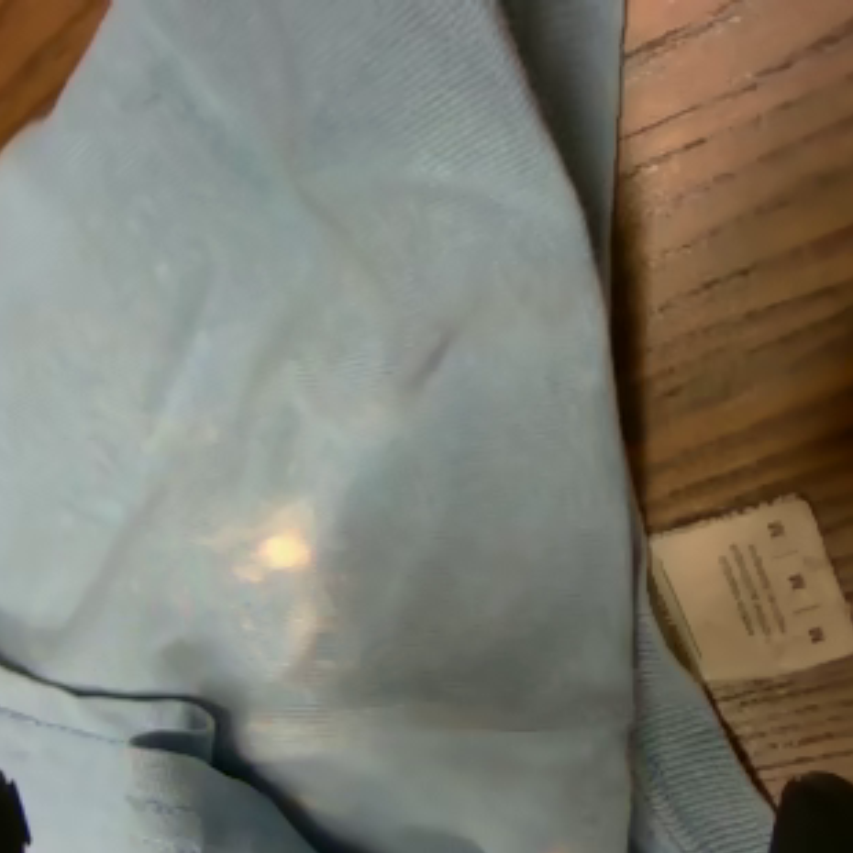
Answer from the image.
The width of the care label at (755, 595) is 3 cm.
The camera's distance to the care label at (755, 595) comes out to 14 cm.
